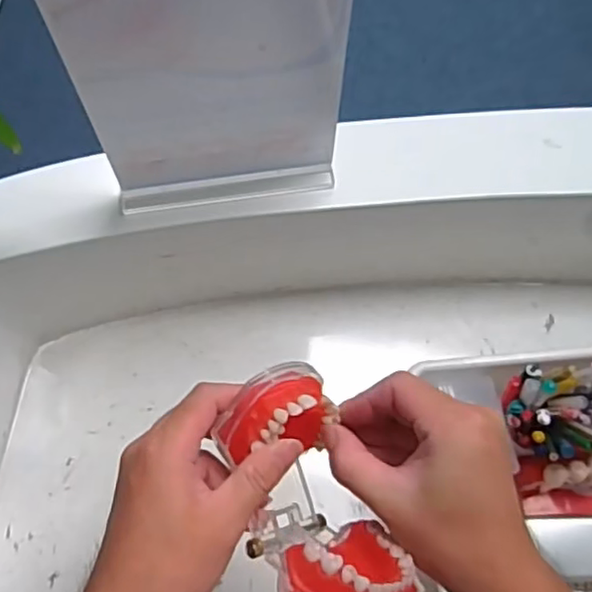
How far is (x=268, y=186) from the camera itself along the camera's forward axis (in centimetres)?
61.3

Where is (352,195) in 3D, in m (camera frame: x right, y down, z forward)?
(0.060, -0.109, 0.680)

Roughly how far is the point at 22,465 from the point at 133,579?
0.453 meters

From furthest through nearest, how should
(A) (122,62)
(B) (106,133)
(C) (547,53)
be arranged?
1. (C) (547,53)
2. (B) (106,133)
3. (A) (122,62)

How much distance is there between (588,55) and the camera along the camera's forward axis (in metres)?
1.926

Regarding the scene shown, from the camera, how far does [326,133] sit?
1.862 feet

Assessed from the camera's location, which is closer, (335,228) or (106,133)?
(106,133)

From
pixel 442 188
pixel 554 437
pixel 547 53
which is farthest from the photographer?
pixel 547 53

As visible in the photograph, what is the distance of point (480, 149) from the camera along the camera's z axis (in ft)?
2.150

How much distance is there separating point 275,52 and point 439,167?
0.880ft

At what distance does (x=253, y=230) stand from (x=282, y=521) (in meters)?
0.436

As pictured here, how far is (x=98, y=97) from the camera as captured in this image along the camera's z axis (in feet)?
1.543

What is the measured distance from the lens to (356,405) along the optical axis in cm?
35.9

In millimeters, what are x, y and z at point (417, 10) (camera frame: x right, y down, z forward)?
(372, -885, 1938)

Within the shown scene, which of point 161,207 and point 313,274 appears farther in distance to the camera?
point 313,274

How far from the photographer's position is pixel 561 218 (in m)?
0.819

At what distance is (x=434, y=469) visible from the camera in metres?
0.320

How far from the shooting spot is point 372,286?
795 mm

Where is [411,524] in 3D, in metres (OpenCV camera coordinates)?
(0.057, 0.114, 0.321)

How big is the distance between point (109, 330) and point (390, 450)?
474mm

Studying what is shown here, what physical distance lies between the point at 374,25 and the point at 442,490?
74.23 inches

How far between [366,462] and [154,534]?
0.376ft

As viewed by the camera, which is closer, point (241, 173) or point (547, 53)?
point (241, 173)
